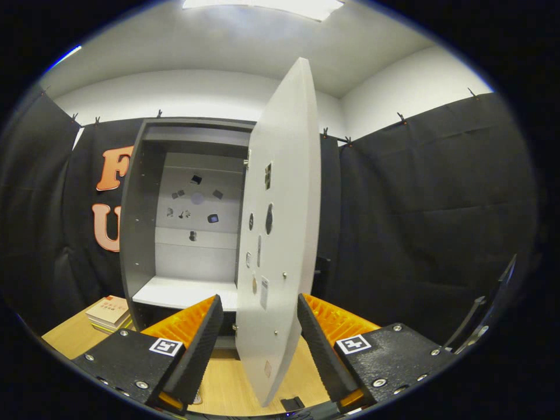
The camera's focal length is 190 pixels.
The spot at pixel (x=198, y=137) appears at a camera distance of 19 inches.
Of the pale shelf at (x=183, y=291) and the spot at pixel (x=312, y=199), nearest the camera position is the spot at pixel (x=312, y=199).
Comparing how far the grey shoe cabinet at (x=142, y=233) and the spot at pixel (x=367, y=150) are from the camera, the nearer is the grey shoe cabinet at (x=142, y=233).
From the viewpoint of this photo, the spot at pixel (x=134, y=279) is 17 inches away.
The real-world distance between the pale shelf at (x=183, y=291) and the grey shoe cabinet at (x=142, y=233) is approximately 11 inches.
